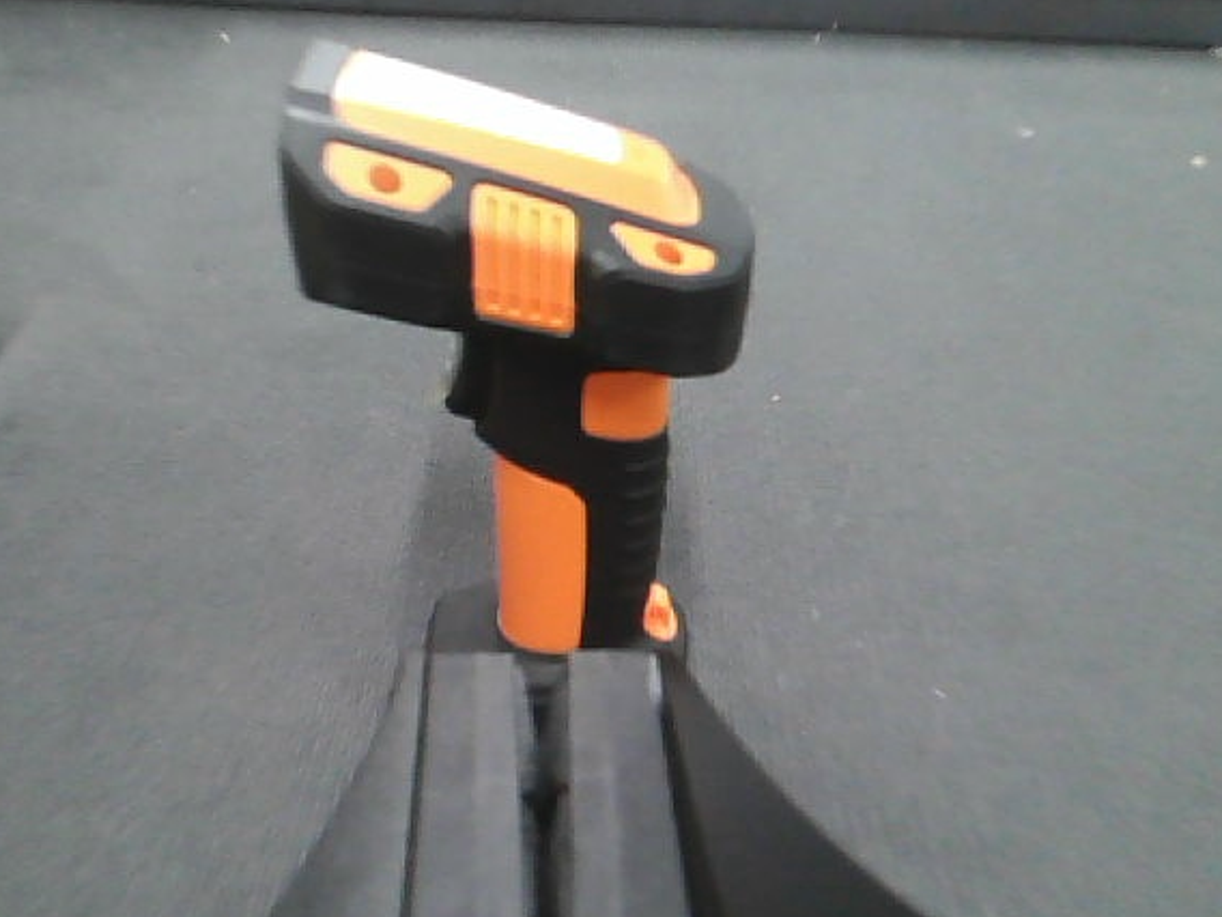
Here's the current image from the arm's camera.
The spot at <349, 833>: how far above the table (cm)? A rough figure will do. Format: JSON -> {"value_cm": 19}
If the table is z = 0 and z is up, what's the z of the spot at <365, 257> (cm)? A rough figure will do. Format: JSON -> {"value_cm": 17}
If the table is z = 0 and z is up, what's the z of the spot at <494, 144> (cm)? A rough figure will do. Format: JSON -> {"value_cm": 18}
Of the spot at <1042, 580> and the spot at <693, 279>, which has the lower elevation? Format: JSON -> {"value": "spot at <1042, 580>"}
